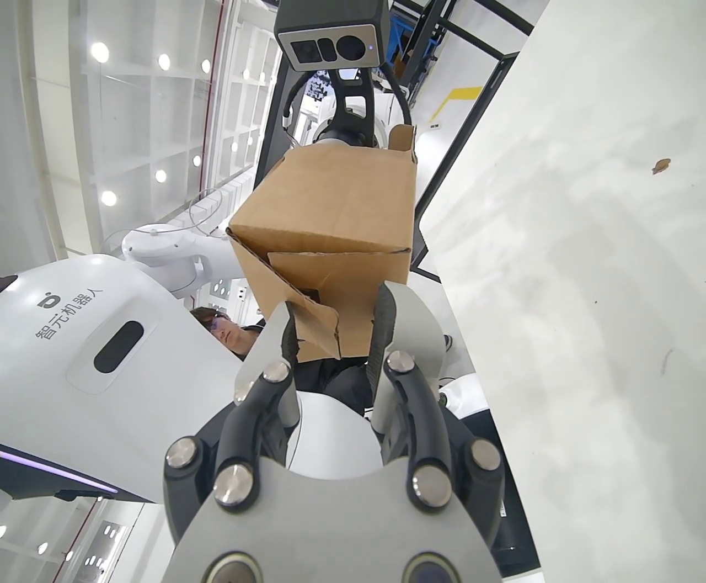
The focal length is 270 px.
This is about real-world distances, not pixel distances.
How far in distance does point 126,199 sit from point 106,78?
148.8cm

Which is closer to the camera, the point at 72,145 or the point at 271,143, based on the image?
the point at 271,143

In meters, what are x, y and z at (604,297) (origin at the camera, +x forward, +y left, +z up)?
(0.198, -0.214, -0.001)

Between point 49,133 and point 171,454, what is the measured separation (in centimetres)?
441.3

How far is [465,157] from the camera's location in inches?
20.16

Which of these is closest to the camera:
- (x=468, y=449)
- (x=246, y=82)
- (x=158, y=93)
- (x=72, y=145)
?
(x=468, y=449)

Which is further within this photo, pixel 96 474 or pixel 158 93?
pixel 158 93

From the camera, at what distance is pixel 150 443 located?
29.3cm

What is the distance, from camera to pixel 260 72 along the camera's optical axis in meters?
4.584

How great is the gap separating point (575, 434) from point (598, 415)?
0.076 ft

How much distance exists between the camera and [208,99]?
434.7 centimetres

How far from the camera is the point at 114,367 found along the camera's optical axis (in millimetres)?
284

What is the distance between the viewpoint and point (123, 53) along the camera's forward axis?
2909 millimetres

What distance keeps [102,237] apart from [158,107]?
78.81 inches

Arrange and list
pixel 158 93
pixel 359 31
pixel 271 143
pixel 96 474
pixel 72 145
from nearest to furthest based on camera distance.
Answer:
pixel 359 31 → pixel 96 474 → pixel 271 143 → pixel 72 145 → pixel 158 93

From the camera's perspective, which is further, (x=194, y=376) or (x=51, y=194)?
(x=51, y=194)

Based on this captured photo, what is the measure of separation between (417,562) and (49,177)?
454.5 cm

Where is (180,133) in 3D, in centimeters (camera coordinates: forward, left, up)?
(418.3, 253.2, 261.6)

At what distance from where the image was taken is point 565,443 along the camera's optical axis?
19.2cm

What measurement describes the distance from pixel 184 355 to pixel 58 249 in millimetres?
4264

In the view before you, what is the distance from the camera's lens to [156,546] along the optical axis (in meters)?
2.825

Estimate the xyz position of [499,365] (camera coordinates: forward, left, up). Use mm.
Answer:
(276, -171, -74)

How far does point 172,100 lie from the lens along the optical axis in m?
3.828
